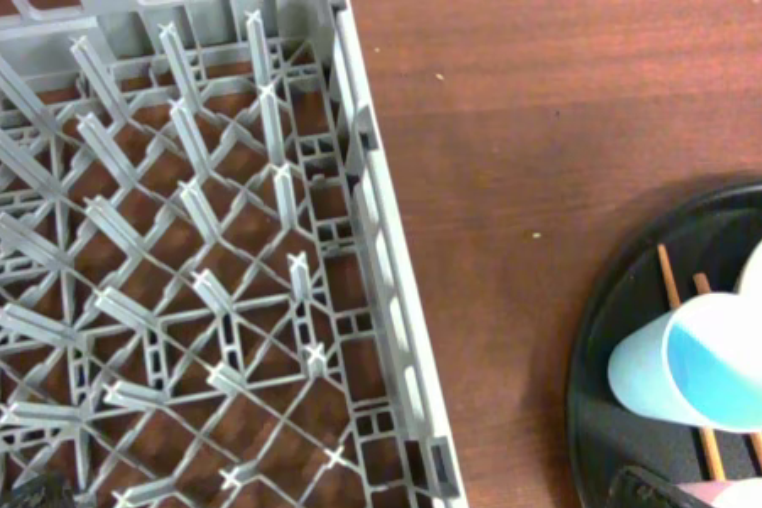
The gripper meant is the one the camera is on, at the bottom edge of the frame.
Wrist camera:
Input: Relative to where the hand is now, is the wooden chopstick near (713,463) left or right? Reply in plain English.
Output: To line up with the wooden chopstick near (713,463), the gripper must shift right.
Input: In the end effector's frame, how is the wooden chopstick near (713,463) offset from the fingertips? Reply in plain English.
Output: The TCP reaches the wooden chopstick near (713,463) after a tool-frame translation of 24.8 cm right, 18.4 cm down and 21.1 cm forward.
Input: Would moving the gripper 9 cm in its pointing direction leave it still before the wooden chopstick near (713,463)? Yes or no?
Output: yes
